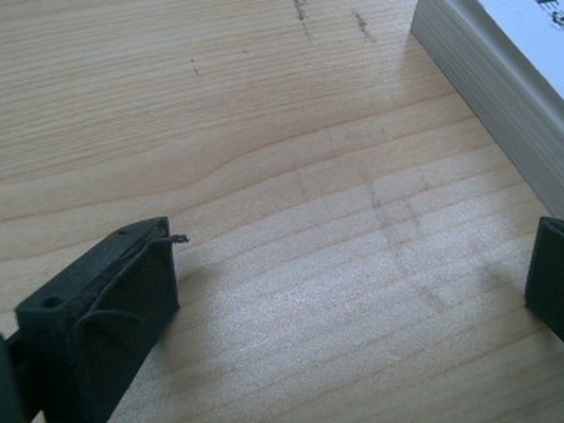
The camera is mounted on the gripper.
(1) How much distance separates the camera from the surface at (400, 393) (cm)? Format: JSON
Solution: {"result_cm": 8.7}
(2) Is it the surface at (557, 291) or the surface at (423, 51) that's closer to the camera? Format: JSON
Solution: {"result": "surface at (557, 291)"}
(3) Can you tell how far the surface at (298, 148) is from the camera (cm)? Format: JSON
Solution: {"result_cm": 11.9}
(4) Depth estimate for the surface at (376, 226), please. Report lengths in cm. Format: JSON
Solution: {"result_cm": 10.6}
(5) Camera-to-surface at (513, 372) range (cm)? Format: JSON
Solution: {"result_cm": 8.7}
